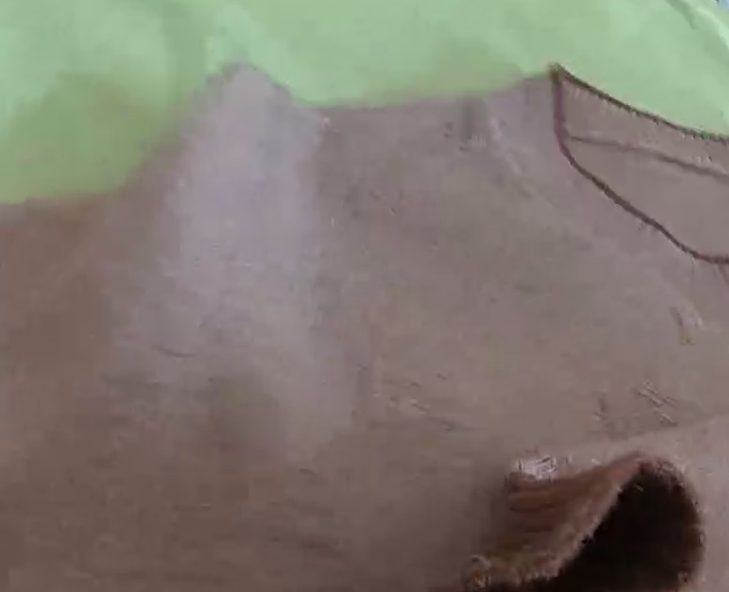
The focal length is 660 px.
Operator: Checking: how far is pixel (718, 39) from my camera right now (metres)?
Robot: It's roughly 0.319 m from the lens.
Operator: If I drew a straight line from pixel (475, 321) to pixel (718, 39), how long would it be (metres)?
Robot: 0.266 m or so.
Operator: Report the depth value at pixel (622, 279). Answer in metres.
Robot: Approximately 0.207 m.
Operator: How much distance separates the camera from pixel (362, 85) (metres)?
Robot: It's about 0.257 m away.
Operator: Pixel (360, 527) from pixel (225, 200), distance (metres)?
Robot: The distance is about 0.098 m.
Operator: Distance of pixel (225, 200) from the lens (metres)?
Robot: It's about 0.183 m away.
